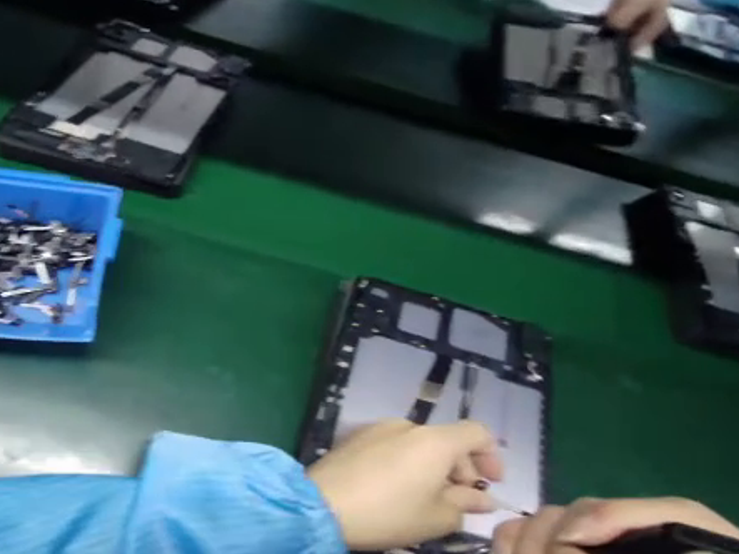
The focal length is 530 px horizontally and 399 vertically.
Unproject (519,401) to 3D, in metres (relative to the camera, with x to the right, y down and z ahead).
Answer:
(0.092, 0.111, 0.397)

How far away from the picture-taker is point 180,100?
1.504 feet

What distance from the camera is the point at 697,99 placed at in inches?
38.80

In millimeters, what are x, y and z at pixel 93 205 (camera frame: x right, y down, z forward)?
(-177, -65, 316)

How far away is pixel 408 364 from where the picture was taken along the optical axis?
14.74 inches

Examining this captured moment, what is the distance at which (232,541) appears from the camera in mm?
195

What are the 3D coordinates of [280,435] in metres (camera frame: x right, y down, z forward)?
(-0.054, 0.132, 0.324)

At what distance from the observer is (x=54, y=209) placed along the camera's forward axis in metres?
0.313

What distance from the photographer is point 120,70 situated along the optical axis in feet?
1.483

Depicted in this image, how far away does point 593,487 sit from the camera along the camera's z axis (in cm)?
41.9

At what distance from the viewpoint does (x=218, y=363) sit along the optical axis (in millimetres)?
338

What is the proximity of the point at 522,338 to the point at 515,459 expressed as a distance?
0.115 m

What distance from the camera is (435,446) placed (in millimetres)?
272

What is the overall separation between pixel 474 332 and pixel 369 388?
4.31 inches
